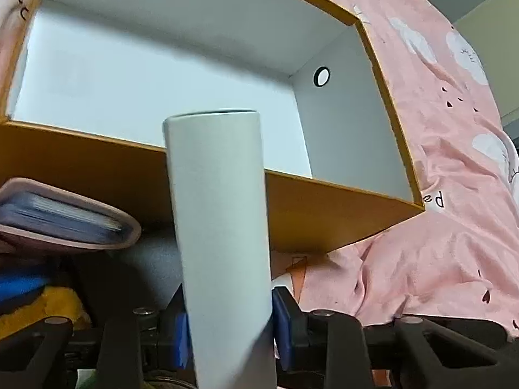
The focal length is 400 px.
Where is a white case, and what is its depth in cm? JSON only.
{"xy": [221, 249], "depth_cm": 10.7}
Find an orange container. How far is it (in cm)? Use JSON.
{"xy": [148, 176], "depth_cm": 19.6}
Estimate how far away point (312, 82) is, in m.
0.423
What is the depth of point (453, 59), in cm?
89.8
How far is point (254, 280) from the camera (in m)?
0.112
